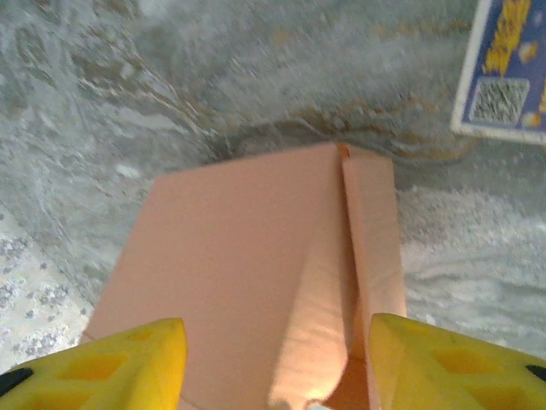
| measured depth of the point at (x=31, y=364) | 2.6 inches |
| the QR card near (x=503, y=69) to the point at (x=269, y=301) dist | 4.2 inches |
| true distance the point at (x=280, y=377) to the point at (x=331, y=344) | 1.0 inches |
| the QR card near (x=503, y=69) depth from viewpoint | 4.1 inches |
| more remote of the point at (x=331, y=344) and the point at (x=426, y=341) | The point at (x=331, y=344) |
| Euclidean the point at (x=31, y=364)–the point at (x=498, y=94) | 5.7 inches |
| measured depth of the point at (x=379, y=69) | 5.5 inches |
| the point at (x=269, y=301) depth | 4.6 inches |
